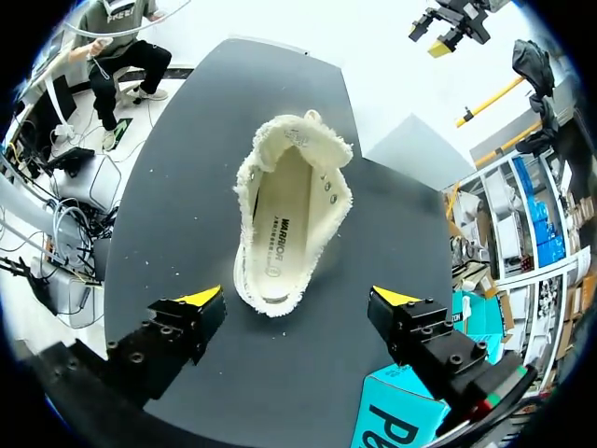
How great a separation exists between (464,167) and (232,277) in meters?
0.511

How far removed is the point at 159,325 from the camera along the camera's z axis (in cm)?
6.0

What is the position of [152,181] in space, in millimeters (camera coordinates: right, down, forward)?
(-196, -54, 203)

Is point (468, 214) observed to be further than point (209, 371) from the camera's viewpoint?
Yes

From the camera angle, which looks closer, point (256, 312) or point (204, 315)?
point (204, 315)

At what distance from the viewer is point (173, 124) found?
233mm

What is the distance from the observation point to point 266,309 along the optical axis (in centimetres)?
17.2

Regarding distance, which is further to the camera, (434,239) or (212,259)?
(434,239)

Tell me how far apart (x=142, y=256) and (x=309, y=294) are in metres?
0.216

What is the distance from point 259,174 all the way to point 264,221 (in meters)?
0.067

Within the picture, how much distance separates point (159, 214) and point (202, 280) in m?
0.099

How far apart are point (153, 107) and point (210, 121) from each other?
1.329m

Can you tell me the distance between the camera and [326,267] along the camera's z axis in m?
0.260

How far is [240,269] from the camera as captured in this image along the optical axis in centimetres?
19.8

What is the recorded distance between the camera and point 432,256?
36.0 cm

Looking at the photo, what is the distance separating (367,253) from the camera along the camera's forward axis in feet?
0.961

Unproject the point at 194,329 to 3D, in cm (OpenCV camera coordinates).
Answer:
(-4.7, 4.8, 6.8)

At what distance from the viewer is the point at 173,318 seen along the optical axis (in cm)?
6.4

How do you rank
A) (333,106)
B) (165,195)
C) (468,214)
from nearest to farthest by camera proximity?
(165,195) → (333,106) → (468,214)

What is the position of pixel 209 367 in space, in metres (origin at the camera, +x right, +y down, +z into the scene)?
(-0.107, 0.171, 0.165)

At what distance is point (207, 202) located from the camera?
0.225 metres

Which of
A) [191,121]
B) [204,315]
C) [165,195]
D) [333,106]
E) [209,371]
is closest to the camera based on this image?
[204,315]

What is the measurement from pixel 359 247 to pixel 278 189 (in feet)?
0.493
